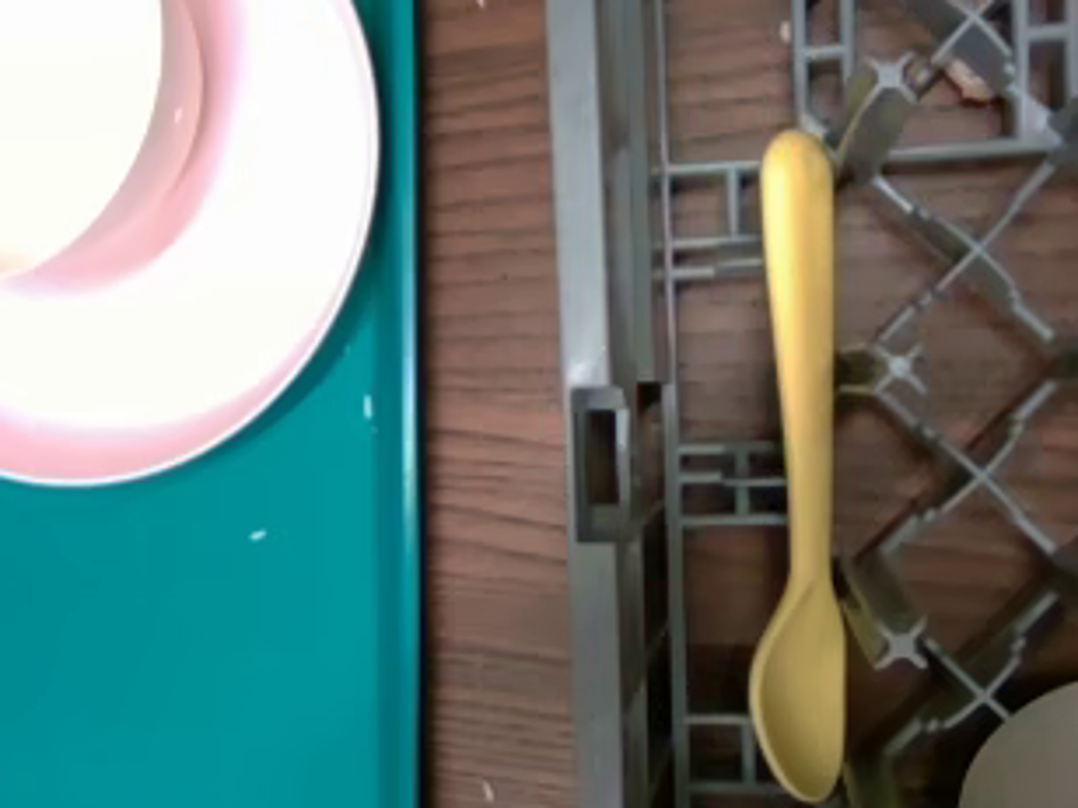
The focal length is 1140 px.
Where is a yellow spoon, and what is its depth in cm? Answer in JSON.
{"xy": [799, 484], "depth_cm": 26.1}
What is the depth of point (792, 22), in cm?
28.0
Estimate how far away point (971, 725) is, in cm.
28.8
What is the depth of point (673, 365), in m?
0.30
